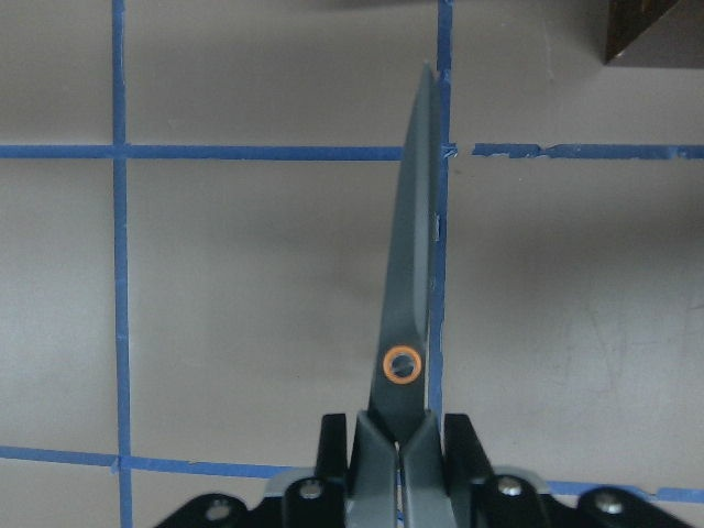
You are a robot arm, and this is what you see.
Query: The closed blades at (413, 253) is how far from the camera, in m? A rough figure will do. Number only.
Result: 0.15
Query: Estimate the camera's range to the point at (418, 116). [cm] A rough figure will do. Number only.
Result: 16
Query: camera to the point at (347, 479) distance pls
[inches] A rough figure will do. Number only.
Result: 5
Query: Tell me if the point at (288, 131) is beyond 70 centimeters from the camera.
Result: No.
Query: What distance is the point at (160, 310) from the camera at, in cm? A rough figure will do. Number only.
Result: 39
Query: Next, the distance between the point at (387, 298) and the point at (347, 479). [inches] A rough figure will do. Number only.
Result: 2
